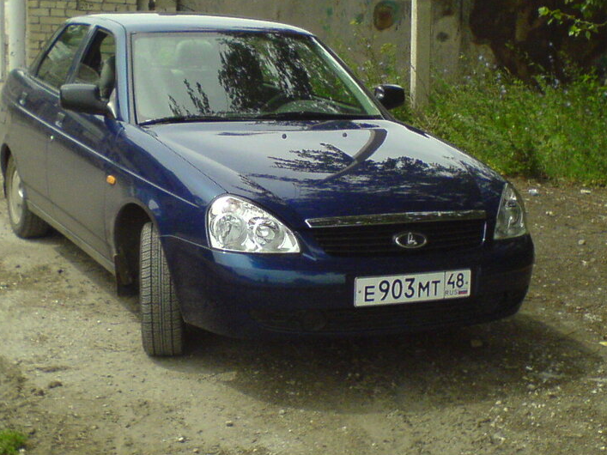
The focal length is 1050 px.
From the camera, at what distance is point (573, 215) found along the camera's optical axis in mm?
7491

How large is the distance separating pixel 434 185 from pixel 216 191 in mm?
931

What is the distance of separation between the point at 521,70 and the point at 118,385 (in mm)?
8858

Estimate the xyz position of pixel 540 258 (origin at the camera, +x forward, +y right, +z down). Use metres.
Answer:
(6.44, 1.43, 0.19)

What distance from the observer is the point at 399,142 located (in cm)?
495

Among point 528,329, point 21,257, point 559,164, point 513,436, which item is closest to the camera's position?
point 513,436

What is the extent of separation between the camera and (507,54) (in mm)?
12050

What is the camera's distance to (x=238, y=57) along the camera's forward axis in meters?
5.39

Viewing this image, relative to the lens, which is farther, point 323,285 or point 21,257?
point 21,257

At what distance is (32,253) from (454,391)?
3.06 meters

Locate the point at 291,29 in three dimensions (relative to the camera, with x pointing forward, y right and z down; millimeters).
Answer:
(5904, -68, -1123)

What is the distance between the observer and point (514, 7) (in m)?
12.0

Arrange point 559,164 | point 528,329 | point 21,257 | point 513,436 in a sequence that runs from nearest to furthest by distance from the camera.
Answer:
point 513,436, point 528,329, point 21,257, point 559,164

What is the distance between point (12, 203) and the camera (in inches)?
265

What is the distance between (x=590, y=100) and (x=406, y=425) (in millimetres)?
6019

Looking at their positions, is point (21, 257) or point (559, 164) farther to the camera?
point (559, 164)

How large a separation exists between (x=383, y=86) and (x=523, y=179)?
310 cm

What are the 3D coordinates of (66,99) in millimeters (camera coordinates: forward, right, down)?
(5035, -1155, -624)

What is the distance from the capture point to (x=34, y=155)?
19.8 ft

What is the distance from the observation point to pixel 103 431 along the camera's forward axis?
12.6 feet

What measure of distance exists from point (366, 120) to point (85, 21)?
5.93ft

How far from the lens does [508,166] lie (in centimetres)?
855
